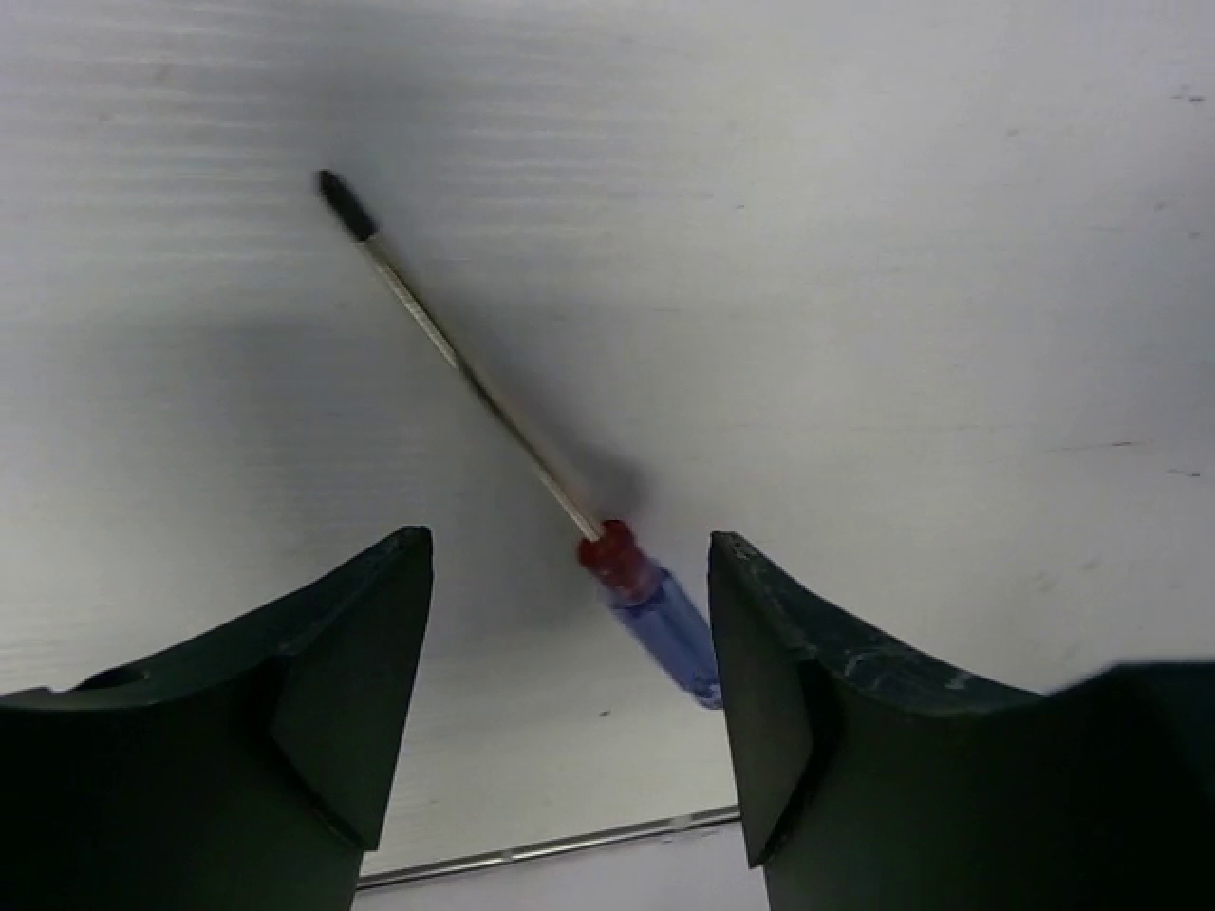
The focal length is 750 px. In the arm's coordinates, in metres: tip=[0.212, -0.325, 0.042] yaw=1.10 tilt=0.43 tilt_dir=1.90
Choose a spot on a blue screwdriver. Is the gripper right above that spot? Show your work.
Blue screwdriver: pixel (659, 619)
Spot straight below the gripper: (536, 478)
Gap right in the picture: about 0.028 m
Gap up in the picture: about -0.043 m
Picture right, in the arm's axes = (cos(yaw), sin(yaw)) = (cos(1.10), sin(1.10)) = (0.454, 0.891)
Picture up, in the arm's axes = (-sin(yaw), cos(yaw)) = (-0.891, 0.454)
Move = gap right * picture right + gap up * picture up = 0.028 * (0.454, 0.891) + (-0.043) * (-0.891, 0.454) = (0.051, 0.005) m
New position = tip + move = (0.212, -0.325) + (0.051, 0.005) = (0.263, -0.320) m
Length of the move = sqrt(0.051^2 + 0.005^2) = 0.051 m
Lined up (within 0.02 m)? 0.051 >= 0.02, so no
